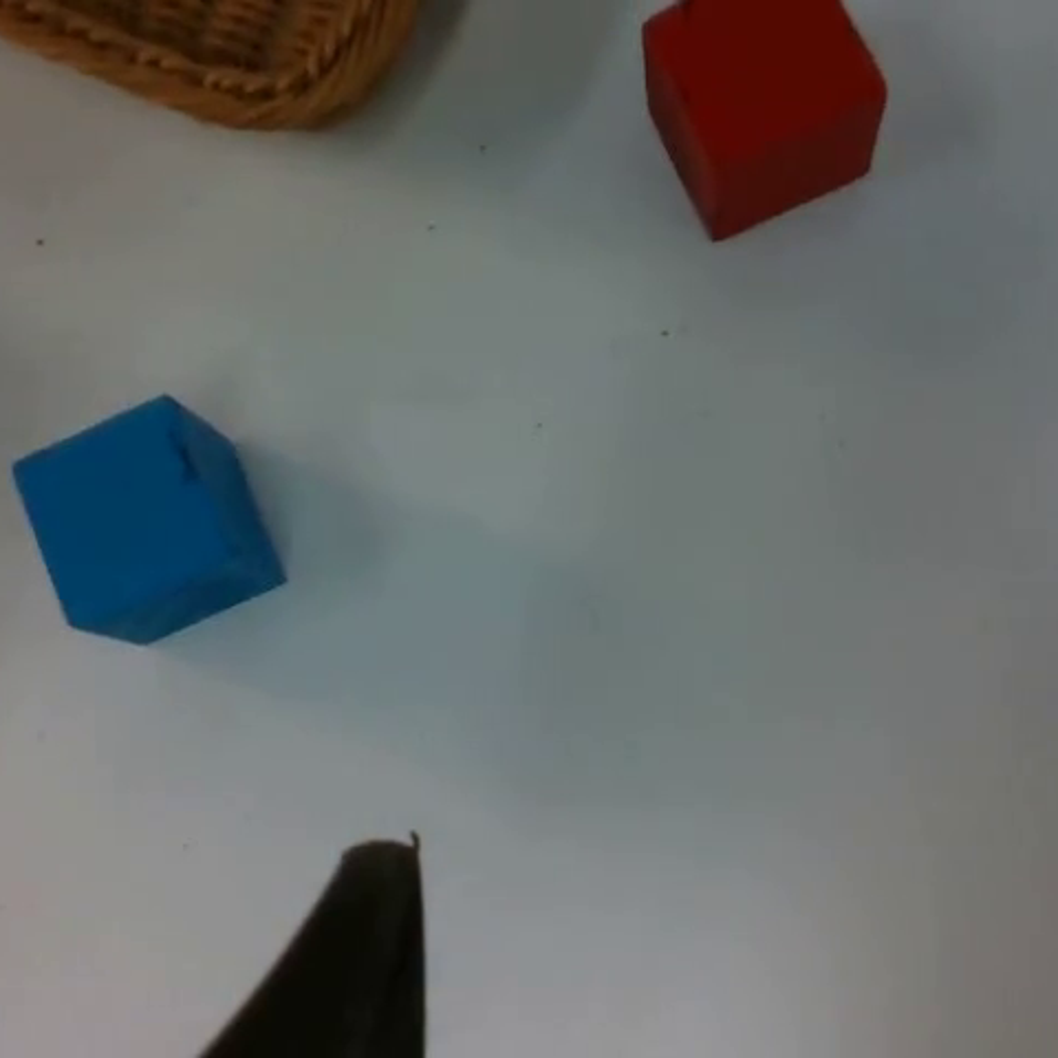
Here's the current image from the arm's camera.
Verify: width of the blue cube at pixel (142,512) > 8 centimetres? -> No
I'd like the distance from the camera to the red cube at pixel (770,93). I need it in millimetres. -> 354 millimetres
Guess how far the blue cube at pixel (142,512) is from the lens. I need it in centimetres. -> 35.9 centimetres
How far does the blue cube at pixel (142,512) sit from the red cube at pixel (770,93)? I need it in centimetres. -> 19.9 centimetres
